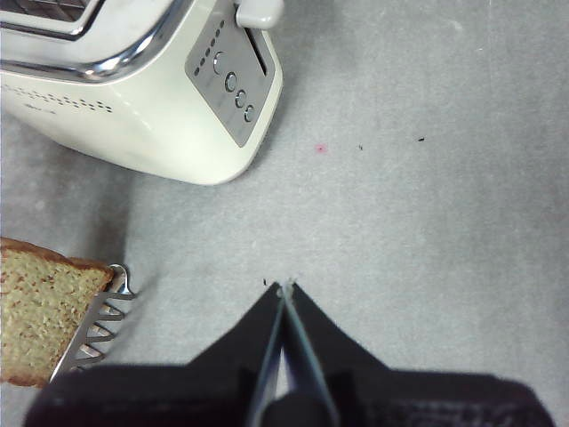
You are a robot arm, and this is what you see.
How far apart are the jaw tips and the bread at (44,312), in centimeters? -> 26.2 cm.
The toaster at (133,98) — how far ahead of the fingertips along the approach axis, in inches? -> 5.0 in.
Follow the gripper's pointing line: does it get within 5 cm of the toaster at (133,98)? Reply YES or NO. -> NO.
